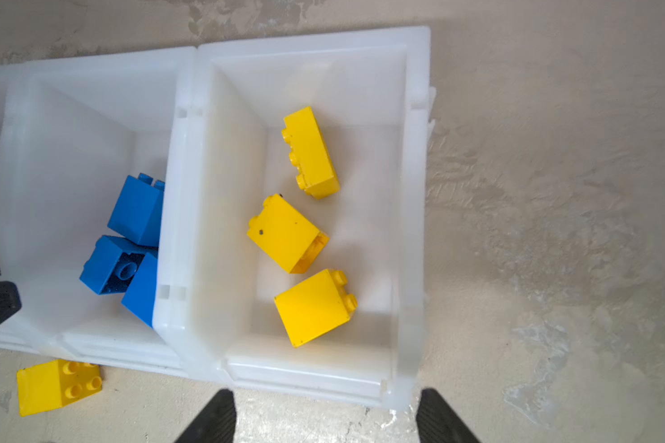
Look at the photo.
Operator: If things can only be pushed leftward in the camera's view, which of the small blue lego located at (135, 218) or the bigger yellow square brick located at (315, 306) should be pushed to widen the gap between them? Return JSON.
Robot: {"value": "the small blue lego"}
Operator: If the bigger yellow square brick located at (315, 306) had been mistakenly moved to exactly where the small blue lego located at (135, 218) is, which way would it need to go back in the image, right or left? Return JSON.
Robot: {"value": "right"}
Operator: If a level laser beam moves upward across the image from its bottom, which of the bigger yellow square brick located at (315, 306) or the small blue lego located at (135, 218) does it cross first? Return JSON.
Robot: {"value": "the bigger yellow square brick"}
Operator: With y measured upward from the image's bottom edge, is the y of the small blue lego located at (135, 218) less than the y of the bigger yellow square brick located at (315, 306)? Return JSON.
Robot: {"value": "no"}
